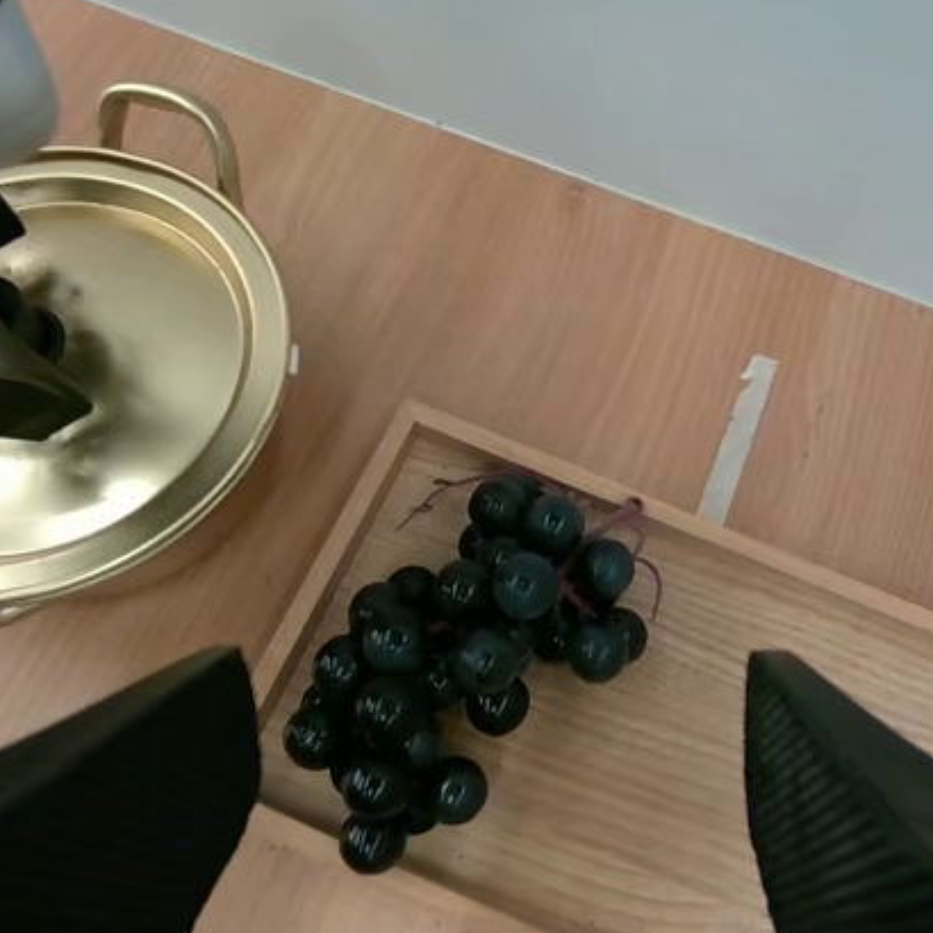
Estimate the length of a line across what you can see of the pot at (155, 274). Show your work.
Physical size ~ 18.8 cm
Opposite edges: (3, 624), (210, 104)
Size in the image = sqrt((210 - 3)**2 + (624 - 104)**2) = 560 px
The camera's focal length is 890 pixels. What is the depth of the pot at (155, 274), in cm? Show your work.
Distance from the camera = focal length * physical size / size in the image = 890 * 18.8 / 560 = 29.9 cm
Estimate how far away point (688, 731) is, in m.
0.322
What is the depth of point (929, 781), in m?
0.078
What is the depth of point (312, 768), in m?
0.276
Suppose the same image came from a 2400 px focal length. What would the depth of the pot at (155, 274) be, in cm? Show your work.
Distance from the camera = focal length * physical size / size in the image = 2400 * 18.8 / 560 = 80.6 cm
